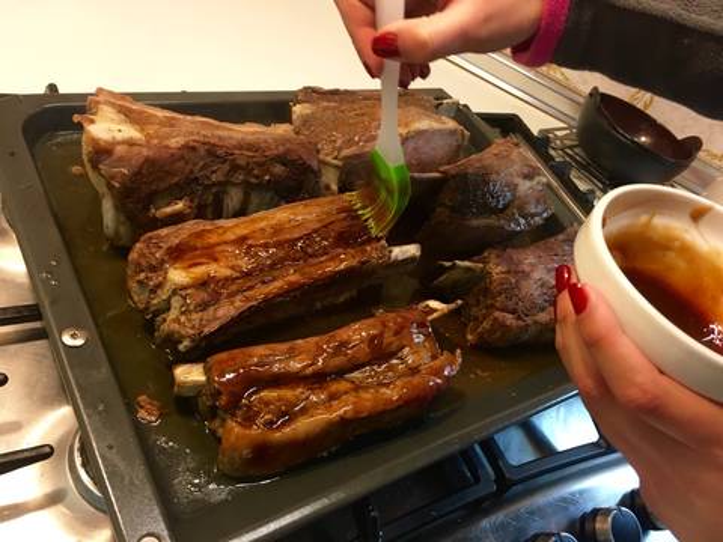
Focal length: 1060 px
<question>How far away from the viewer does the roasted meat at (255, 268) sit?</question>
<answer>80.9 centimetres</answer>
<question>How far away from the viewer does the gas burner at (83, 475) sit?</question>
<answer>71.3 centimetres</answer>
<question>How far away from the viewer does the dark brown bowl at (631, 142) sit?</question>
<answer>109.6 centimetres</answer>
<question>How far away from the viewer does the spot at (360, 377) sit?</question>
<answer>77.2 centimetres</answer>
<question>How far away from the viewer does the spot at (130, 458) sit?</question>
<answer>68.7 centimetres</answer>
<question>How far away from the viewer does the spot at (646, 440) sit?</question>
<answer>65.6 centimetres</answer>
